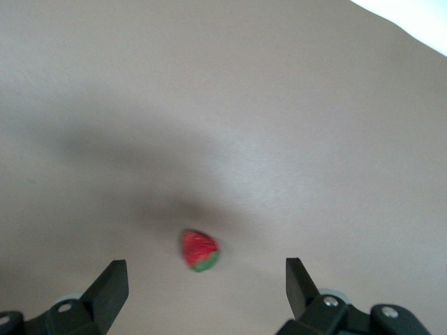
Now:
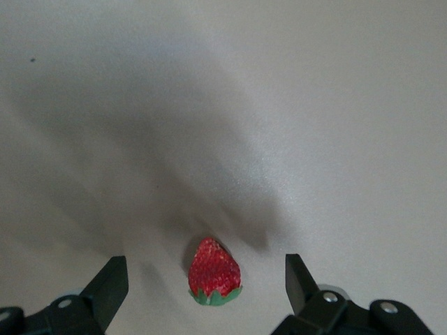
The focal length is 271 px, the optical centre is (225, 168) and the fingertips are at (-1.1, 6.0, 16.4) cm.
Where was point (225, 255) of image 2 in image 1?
[206, 240]
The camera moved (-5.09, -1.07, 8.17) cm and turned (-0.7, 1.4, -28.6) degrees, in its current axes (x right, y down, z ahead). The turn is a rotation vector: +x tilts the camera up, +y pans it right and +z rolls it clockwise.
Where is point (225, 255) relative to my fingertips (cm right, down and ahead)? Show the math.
In image 1: (206, 240)
Lens distortion: small
Corrected for the turn = (206, 240) rotated by (0.7, -1.4, 28.6) degrees = (168, 217)
Parallax in x = 168 - 225 = -57 px
Pixels from centre = 168 - 225 = -57 px
Depth = (focal length * move right - pixels from centre * move ahead) / parallax = (271 * (-5.09) - (-57) * 8.17) / (-57) = (-1379.39 - (-465.69)) / (-57) = -913.7 / (-57) = 16.0 cm
Right of the camera = (x - centre x) * depth / focal length = (225 - 225) * 16.0 / 271 = 0.0 cm
Down from the camera = (y - centre y) * depth / focal length = (255 - 168) * 16.0 / 271 = 5.1 cm
Offset = (right, down, depth) - fingertips = (0.0, 5.1, 16.0) - (-1.1, 6.0, 16.4) = (1.1, -0.9, -0.4) cm
Between the fingers? yes
